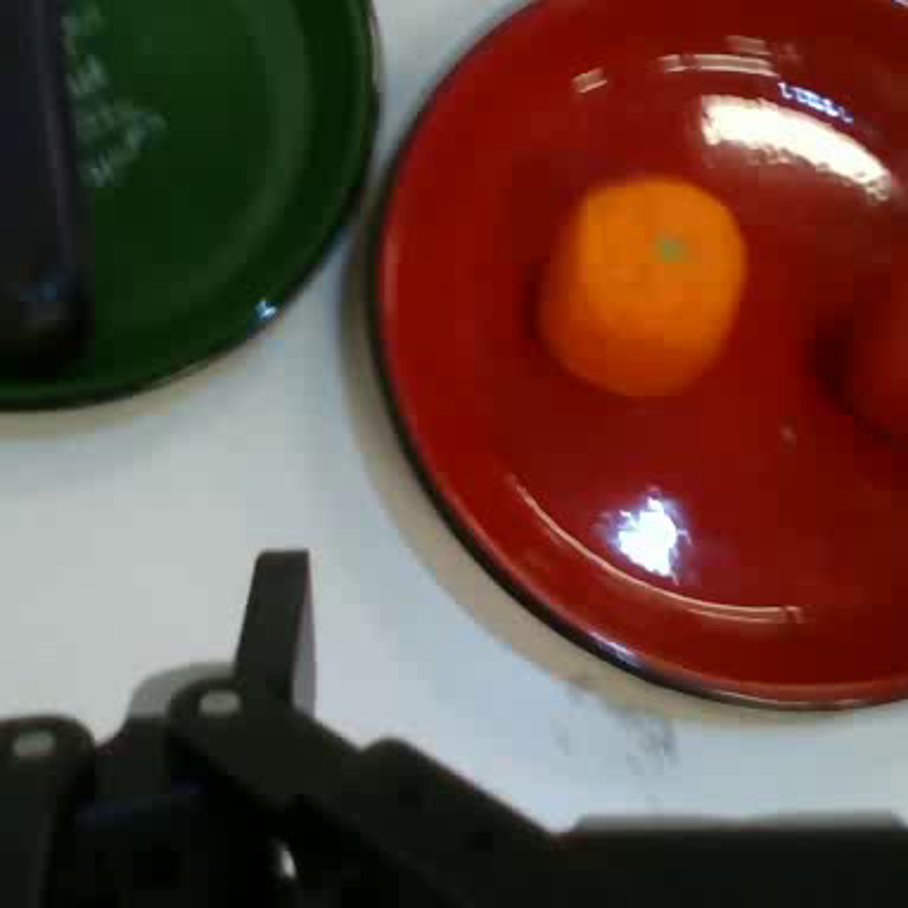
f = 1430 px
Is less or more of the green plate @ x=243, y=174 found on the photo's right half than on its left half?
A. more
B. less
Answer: B.
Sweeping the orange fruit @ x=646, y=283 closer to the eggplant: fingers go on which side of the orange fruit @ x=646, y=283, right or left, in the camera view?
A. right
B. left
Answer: A.
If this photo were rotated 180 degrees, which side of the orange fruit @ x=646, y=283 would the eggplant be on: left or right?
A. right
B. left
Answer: A.
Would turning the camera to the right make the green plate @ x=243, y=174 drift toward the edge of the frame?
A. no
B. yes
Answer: B.
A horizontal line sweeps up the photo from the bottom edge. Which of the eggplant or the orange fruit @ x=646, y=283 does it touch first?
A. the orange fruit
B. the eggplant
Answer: A.
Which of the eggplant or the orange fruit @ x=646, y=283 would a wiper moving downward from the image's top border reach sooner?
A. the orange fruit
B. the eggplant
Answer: B.
